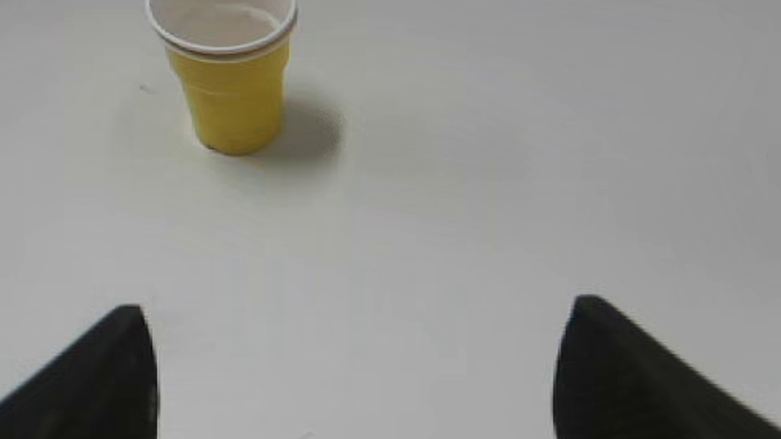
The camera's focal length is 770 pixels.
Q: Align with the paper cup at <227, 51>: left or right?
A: It's left for the paper cup at <227, 51>.
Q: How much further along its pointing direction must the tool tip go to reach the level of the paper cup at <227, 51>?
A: I'd say 0.237m.
